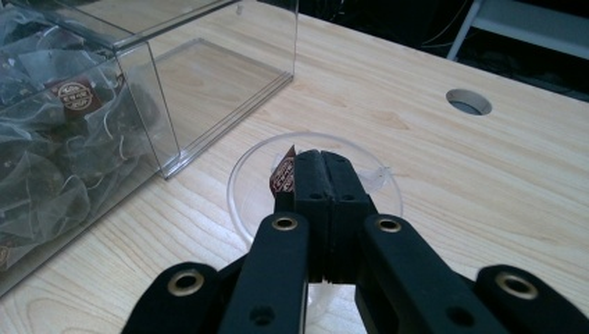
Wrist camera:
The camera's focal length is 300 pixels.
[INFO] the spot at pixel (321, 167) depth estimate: 11.2 cm
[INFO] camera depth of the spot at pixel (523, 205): 24.6 cm
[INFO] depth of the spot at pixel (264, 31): 26.2 cm
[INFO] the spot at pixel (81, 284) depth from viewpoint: 18.2 cm
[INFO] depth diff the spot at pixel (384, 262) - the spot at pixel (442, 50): -168.7 cm
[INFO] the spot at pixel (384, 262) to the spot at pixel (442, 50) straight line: 201.6 cm
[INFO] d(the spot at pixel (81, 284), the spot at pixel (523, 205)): 32.7 cm
